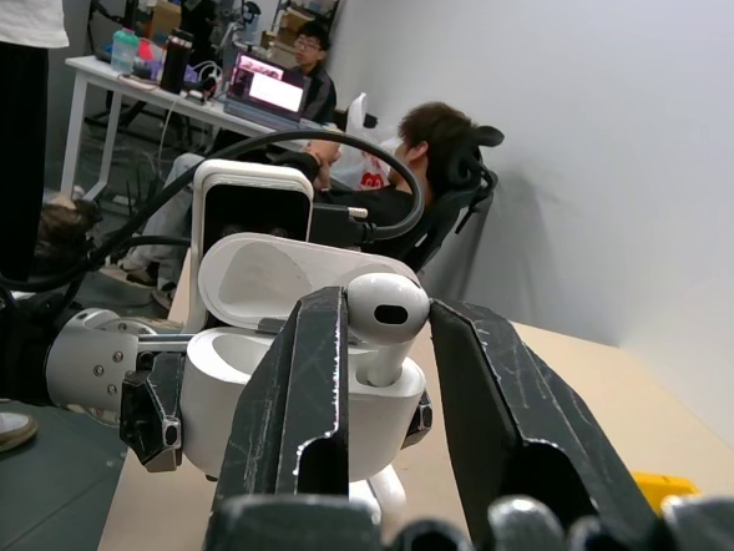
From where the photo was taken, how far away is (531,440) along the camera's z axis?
0.061m

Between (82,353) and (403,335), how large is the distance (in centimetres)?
22.0

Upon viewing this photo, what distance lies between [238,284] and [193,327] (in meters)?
0.045

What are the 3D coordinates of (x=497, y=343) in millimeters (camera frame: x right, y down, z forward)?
(20, 10, 75)

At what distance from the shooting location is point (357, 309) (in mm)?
100

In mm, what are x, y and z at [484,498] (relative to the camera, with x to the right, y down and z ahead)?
(16, 31, 68)

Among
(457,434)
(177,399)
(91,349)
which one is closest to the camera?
(457,434)

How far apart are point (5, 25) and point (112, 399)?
2.838ft

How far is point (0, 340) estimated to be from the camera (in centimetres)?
26.2

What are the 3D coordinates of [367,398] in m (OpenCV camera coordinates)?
(0.000, 0.030, 0.122)

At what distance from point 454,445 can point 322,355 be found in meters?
0.029

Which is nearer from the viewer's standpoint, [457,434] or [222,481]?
[222,481]

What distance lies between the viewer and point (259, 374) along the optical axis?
6.9 centimetres

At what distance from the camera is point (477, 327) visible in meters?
0.079

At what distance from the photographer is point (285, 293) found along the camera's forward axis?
0.499ft

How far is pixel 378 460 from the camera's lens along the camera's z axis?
0.130 meters

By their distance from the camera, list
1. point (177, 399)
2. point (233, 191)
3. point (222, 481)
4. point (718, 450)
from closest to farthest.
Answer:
point (222, 481)
point (177, 399)
point (233, 191)
point (718, 450)

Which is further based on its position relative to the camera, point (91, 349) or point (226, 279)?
point (91, 349)

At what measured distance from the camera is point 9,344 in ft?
0.857

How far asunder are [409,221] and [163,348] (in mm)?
137

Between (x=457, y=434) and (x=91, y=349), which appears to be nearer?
(x=457, y=434)

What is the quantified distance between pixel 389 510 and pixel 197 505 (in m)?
0.127

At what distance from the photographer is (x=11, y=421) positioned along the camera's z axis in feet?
3.354
